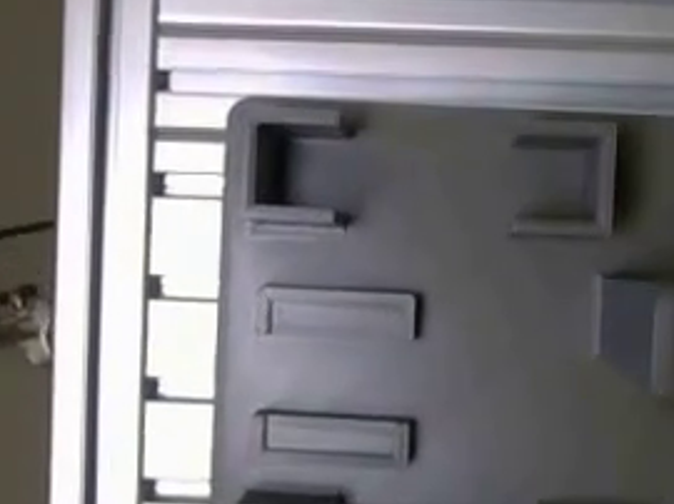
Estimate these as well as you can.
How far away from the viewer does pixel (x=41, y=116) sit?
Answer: 1204 mm.
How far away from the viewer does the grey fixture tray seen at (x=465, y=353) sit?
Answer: 365 mm.
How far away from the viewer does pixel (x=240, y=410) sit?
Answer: 373 mm.
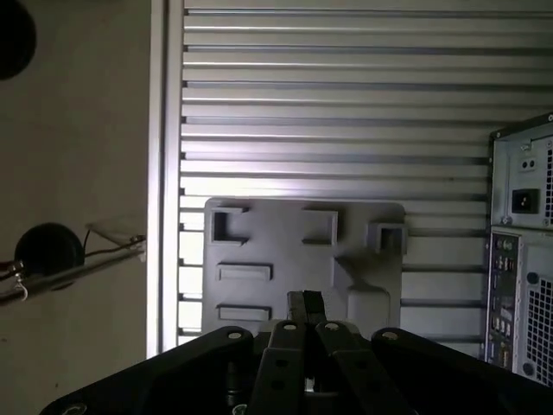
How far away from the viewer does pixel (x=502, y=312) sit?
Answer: 337 mm.
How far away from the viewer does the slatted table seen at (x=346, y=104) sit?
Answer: 372 mm.
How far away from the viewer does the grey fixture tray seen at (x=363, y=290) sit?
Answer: 236 mm.
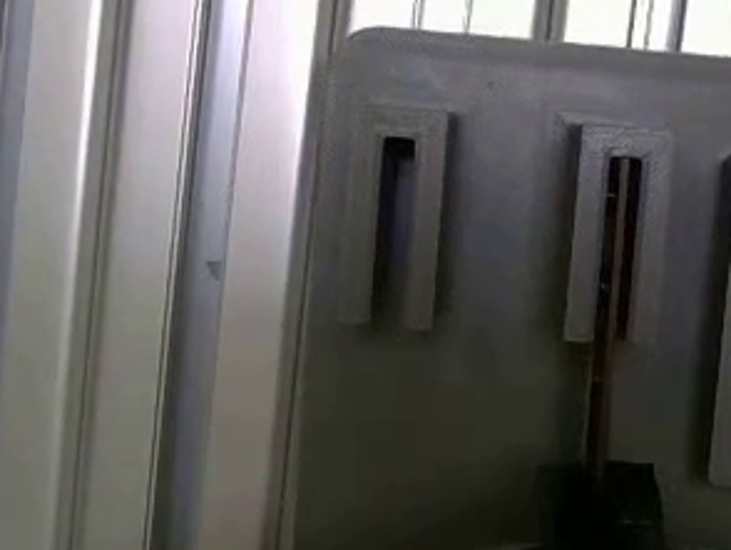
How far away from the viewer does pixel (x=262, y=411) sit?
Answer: 192 mm.
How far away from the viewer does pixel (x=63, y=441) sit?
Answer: 198 mm.
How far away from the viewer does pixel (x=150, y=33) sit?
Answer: 188 mm.
